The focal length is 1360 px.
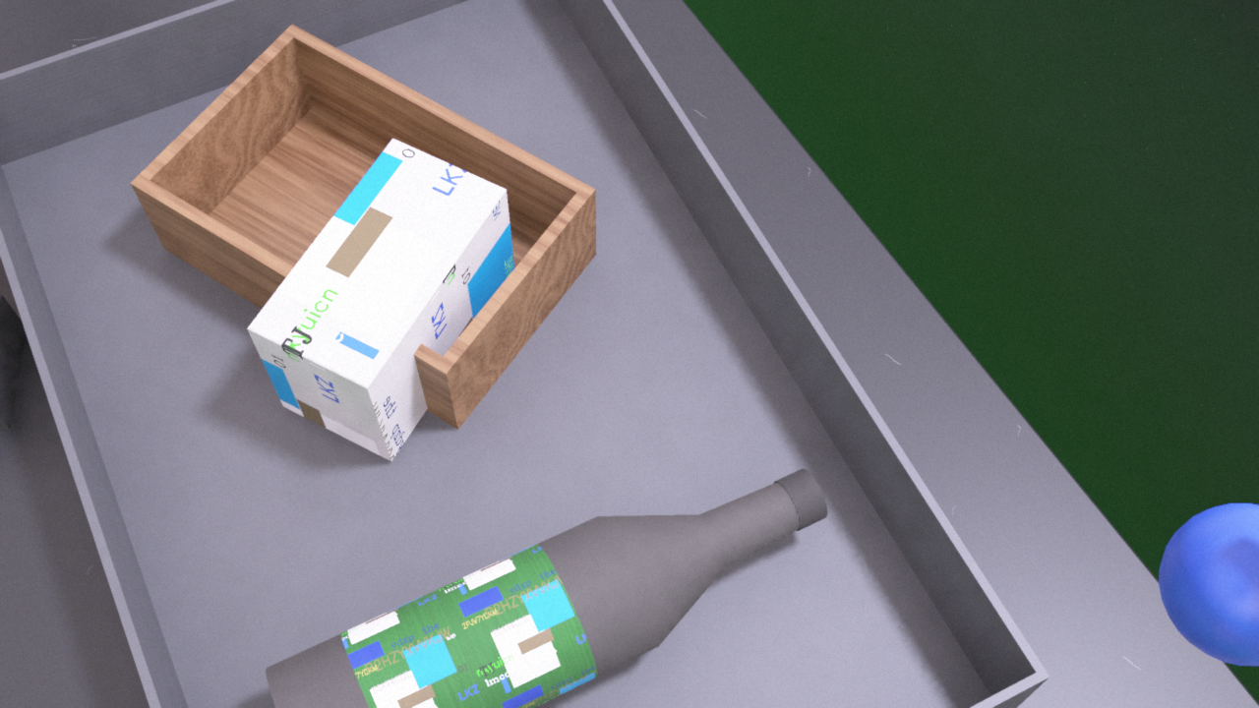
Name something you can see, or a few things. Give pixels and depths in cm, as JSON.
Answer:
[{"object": "box", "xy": [385, 295], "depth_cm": 73.9}]

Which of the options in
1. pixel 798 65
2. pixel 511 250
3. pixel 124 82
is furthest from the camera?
pixel 798 65

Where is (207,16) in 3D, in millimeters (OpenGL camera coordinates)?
(-271, 217, -873)

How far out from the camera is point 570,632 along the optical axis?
0.680 metres

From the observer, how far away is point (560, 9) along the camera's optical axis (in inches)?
38.13

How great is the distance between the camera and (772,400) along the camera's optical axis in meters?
0.822

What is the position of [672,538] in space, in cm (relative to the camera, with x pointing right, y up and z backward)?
(2.2, -9.6, -71.1)

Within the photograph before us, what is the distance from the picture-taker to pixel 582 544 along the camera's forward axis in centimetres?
70.0

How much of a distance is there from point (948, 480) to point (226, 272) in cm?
45.2

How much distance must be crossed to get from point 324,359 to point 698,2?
2.884 ft

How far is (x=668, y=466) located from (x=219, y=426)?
0.876ft

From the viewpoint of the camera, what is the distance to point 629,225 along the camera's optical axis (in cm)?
88.1

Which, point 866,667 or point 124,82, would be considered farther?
point 124,82

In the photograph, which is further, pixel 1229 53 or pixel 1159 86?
pixel 1159 86

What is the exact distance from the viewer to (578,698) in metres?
0.734

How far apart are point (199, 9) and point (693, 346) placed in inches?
15.05

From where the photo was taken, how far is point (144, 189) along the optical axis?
2.632 feet

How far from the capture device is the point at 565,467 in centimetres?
79.9
